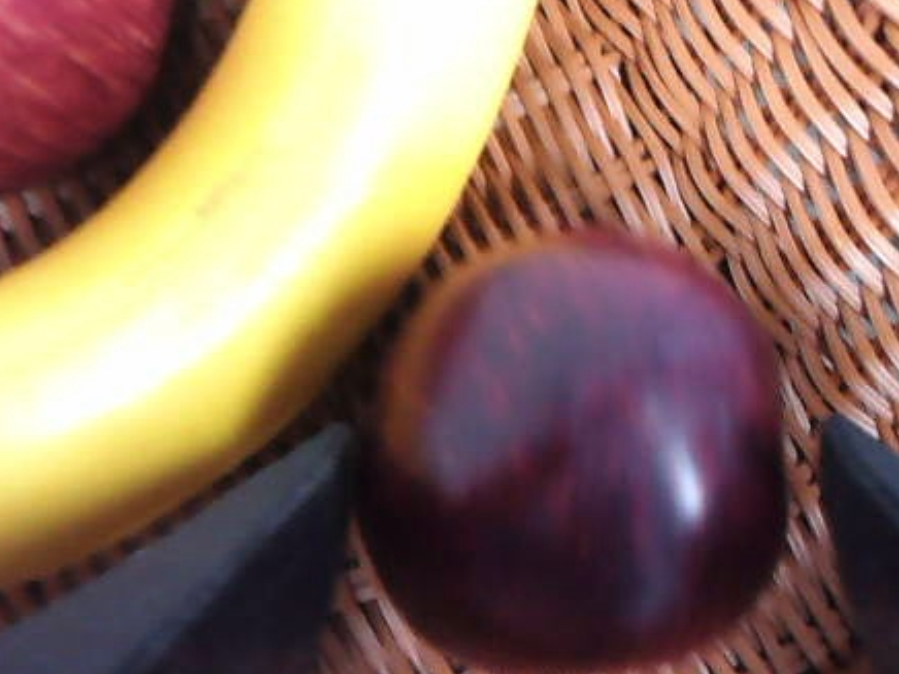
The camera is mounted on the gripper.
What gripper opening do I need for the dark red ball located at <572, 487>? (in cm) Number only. 5.4
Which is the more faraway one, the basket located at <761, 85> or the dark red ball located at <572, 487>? basket
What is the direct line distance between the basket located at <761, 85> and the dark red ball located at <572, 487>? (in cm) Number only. 8.0
